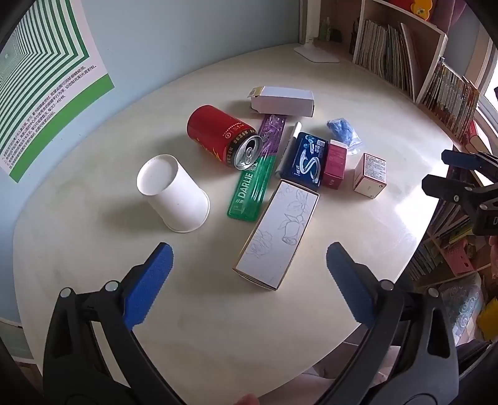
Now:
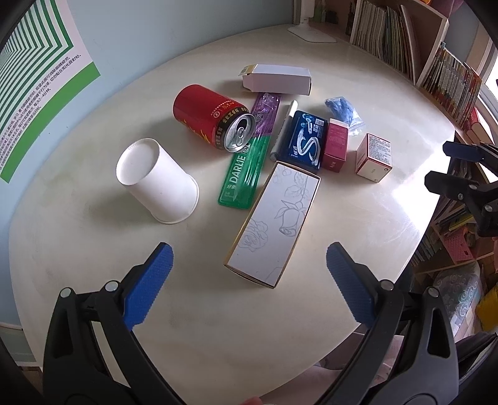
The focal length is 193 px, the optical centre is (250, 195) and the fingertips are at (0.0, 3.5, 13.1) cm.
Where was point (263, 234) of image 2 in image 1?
[268, 242]
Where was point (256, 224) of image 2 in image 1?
[262, 233]
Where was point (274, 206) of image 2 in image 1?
[277, 219]
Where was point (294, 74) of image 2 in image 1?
[299, 97]
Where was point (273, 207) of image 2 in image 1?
[277, 219]
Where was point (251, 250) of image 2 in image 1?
[257, 256]
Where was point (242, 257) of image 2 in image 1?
[248, 262]
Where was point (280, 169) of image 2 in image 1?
[284, 186]
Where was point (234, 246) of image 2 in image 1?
[242, 252]
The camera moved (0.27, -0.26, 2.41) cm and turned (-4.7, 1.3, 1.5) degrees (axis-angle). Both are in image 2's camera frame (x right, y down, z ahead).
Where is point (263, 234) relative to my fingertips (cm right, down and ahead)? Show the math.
Match in image 1: (268, 242)
Lens distortion: small
Without the rotation = (268, 242) rotated by (4.7, -1.3, -1.5) degrees = (264, 225)
Disparity in y = 225 − 234 = -9 px, too small to triangulate
Estimated depth ≈ 15.8 cm
Right of the camera = (x − centre x) × depth / focal length = (263 − 250) × 15.8 / 193 = 1.1 cm
Down from the camera = (y − centre y) × depth / focal length = (234 − 195) × 15.8 / 193 = 3.2 cm
From the fingertips = (right, down, depth) − fingertips = (1.1, 3.2, 15.8) − (0.0, 3.5, 13.1) = (1.1, -0.3, 2.7) cm
Between the fingers? no
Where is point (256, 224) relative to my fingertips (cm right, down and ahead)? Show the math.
Match in image 1: (262, 233)
Lens distortion: small
Without the rotation = (262, 233) rotated by (4.7, -1.3, -1.5) degrees = (258, 216)
Disparity in y = 216 − 224 = -8 px, too small to triangulate
Estimated depth ≈ 16.2 cm
Right of the camera = (x − centre x) × depth / focal length = (256 − 250) × 16.2 / 193 = 0.5 cm
Down from the camera = (y − centre y) × depth / focal length = (224 − 195) × 16.2 / 193 = 2.4 cm
From the fingertips = (right, down, depth) − fingertips = (0.5, 2.4, 16.2) − (0.0, 3.5, 13.1) = (0.5, -1.1, 3.1) cm
Between the fingers? no
